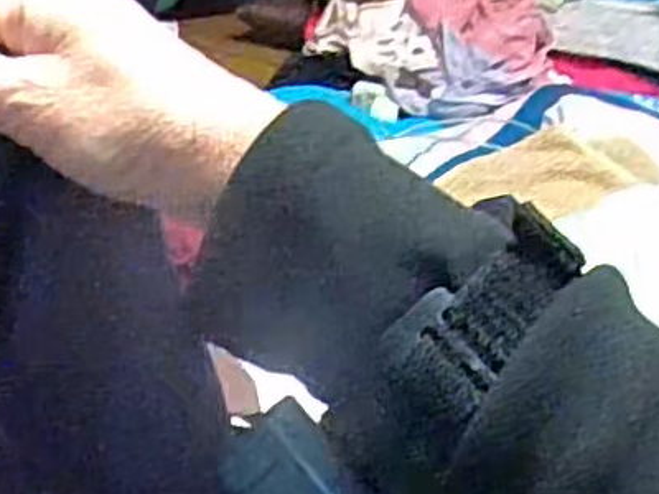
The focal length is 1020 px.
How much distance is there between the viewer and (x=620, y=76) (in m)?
1.782

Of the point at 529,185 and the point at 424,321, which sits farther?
the point at 529,185

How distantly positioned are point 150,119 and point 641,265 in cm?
61.2

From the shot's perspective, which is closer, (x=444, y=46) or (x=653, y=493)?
(x=653, y=493)

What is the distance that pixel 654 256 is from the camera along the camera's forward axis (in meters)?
0.810

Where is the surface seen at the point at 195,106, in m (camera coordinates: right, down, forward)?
(-0.036, -0.038, 0.274)

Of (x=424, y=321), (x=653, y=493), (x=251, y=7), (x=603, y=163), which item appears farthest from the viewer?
(x=251, y=7)

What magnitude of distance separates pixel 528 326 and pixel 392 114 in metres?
1.391

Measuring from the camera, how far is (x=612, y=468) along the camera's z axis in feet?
0.749

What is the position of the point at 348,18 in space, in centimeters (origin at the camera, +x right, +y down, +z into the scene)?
(3.3, -40.2, 180.3)

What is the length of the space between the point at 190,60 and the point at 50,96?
0.135ft

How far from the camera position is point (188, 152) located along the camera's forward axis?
0.270m

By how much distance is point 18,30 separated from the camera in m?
0.290

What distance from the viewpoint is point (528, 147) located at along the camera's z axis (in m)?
1.181

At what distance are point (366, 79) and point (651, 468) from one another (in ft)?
4.908

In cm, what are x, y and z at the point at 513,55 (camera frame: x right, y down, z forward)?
(29.3, -30.7, 163.6)

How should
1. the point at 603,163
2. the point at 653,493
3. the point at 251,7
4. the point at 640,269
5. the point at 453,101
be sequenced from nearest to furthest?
1. the point at 653,493
2. the point at 640,269
3. the point at 603,163
4. the point at 453,101
5. the point at 251,7

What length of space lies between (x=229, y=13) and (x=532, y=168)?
1.184 meters

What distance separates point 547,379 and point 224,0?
2037 mm

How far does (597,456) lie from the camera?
0.752ft

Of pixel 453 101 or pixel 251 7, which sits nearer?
pixel 453 101

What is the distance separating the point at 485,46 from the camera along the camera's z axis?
1.663 m

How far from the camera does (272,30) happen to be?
84.52 inches
